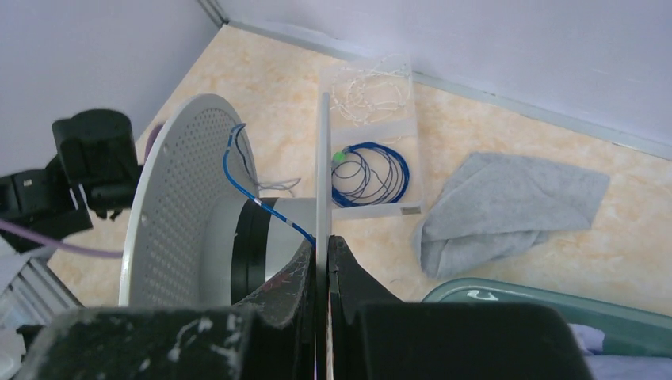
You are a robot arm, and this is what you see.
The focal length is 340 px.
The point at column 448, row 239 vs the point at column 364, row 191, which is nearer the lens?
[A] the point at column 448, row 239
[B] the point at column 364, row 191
A

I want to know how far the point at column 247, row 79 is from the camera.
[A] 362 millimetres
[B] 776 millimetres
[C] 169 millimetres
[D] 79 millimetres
B

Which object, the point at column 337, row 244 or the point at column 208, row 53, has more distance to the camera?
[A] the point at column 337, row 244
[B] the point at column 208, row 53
B

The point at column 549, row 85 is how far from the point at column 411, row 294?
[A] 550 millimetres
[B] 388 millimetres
B

